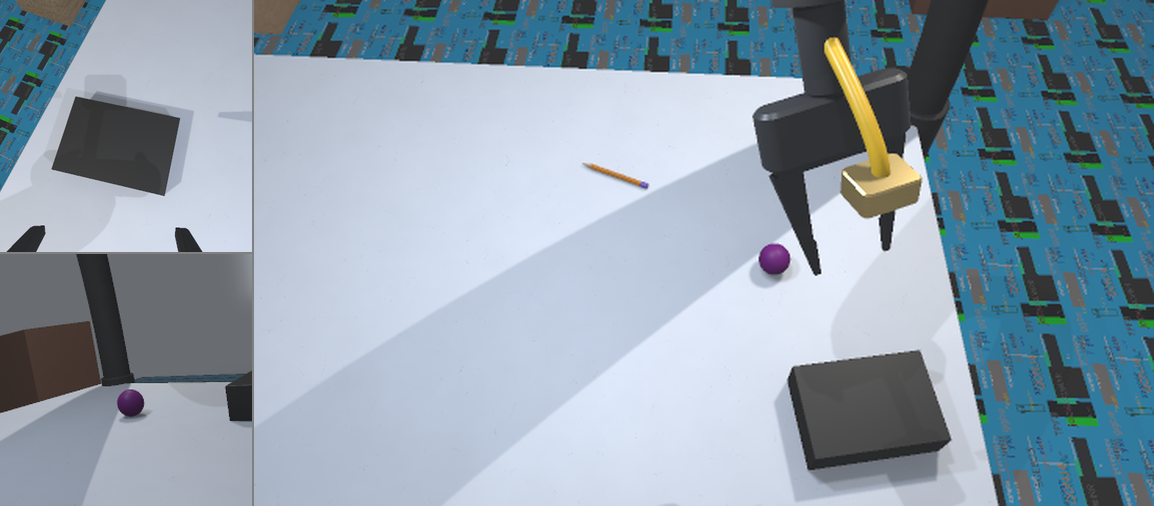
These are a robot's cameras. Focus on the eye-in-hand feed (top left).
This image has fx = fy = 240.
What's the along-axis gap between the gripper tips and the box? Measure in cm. about 21.0cm
